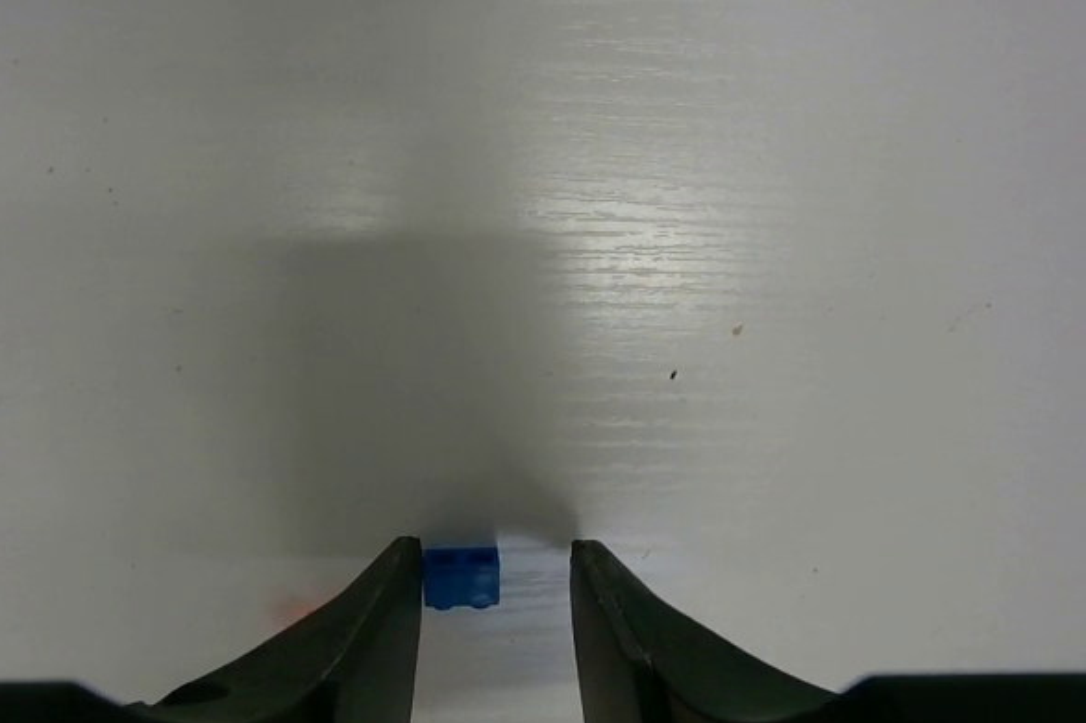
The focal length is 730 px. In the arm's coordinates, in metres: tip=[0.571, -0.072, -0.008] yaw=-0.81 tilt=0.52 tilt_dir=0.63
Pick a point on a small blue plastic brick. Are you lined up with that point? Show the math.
Small blue plastic brick: pixel (459, 572)
Where the gripper would land: (493, 552)
Gap right in the image ≈ -0.007 m
Gap up in the image ≈ -0.002 m
Image right, in the arm's axes = (cos(yaw), sin(yaw)) = (cos(-0.81), sin(-0.81)) = (0.689, -0.724)
Image up, in the arm's axes = (-sin(yaw), cos(yaw)) = (0.724, 0.689)
Move = gap right · image right + gap up · image up = -0.007 · (0.689, -0.724) + (-0.002) · (0.724, 0.689) = (-0.006, 0.004) m
Target = tip + move = (0.571, -0.072) + (-0.006, 0.004) = (0.565, -0.068) m
Length of the move = √((-0.006)² + 0.004²) = 0.007 m
Lined up (within 0.02 m)? 0.007 < 0.02, so yes
